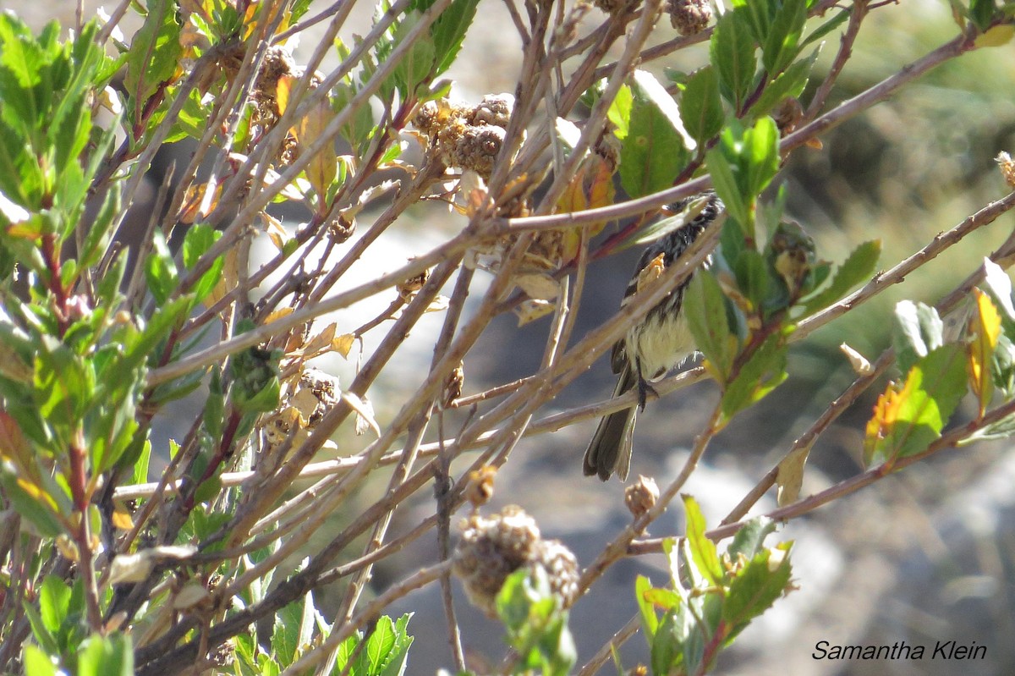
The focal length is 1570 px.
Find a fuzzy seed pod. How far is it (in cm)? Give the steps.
Pixel: (508, 557)
Edge pixels: (456, 548), (578, 568)
Size in the image = √((578 − 456)² + (568 − 548)²) = 124 px
Physical size ≈ 4.1 cm
Distance from the camera = focal length × physical size / size in the image = 1570 × 4.1 / 124 = 51.9 cm
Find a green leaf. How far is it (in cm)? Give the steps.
Pixel: (653, 139)
Edge pixels: (650, 193), (654, 77)
Size in the image = √((654 − 650)² + (193 − 77)²) = 116 px
Physical size ≈ 4.4 cm
Distance from the camera = focal length × physical size / size in the image = 1570 × 4.4 / 116 = 59.6 cm
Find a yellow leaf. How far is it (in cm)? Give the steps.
Pixel: (983, 348)
Edge pixels: (980, 416), (984, 294)
Size in the image = √((984 − 980)² + (416 − 294)²) = 122 px
Physical size ≈ 4.5 cm
Distance from the camera = focal length × physical size / size in the image = 1570 × 4.5 / 122 = 57.9 cm
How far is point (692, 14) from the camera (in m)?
0.659
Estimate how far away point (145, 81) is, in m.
0.703
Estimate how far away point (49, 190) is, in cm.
54.3
